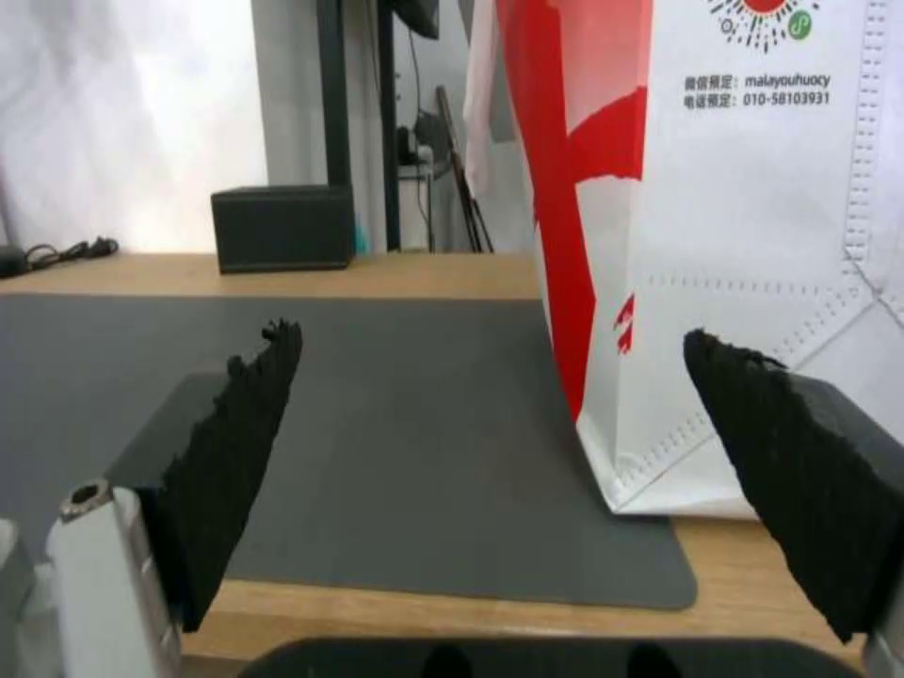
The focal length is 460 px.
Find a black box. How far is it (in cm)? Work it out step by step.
Location: (271, 227)
Endpoints: (215, 231), (354, 225)
Span in the image = sqrt((354 - 215)^2 + (231 - 225)^2) = 139 px
Real span: about 21.3 cm
Distance = focal length * real span / span in the image = 460 * 21.3 / 139 = 70.5 cm
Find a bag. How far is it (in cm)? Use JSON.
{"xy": [704, 152], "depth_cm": 20.0}
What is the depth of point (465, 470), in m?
0.319
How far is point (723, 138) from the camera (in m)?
0.197
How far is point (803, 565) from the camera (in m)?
0.087
